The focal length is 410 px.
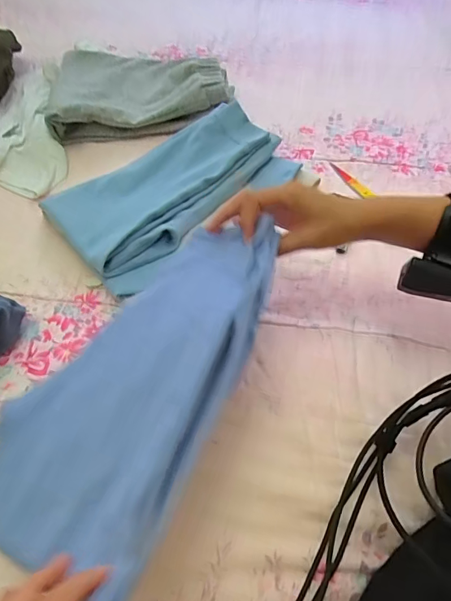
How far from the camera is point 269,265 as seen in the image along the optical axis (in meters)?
0.36

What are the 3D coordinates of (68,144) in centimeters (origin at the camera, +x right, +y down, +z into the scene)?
(-24.4, -24.1, 63.9)

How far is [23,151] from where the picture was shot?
610 millimetres

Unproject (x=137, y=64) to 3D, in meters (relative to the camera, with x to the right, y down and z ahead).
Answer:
(-0.156, -0.419, 0.732)

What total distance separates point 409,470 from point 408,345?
13.0 cm

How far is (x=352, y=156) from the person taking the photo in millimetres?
634

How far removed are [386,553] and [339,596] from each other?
63mm

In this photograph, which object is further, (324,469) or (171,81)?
(171,81)

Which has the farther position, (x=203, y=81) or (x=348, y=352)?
(x=203, y=81)

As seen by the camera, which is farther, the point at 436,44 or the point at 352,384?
the point at 436,44

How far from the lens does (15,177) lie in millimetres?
593

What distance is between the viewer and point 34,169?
23.49 inches

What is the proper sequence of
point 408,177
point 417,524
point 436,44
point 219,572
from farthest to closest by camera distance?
1. point 436,44
2. point 408,177
3. point 417,524
4. point 219,572

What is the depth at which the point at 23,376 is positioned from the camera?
16.91 inches

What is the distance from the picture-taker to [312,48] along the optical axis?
81.1 cm

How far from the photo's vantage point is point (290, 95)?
0.80m

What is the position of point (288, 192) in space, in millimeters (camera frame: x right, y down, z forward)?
(58, -99, 379)

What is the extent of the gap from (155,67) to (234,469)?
682 millimetres

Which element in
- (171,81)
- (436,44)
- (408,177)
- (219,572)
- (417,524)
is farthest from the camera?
(436,44)

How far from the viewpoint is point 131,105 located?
0.68 meters

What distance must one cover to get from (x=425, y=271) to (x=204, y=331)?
21.7 cm

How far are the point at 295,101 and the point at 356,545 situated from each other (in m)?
0.74

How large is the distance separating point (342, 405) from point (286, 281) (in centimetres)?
16.0
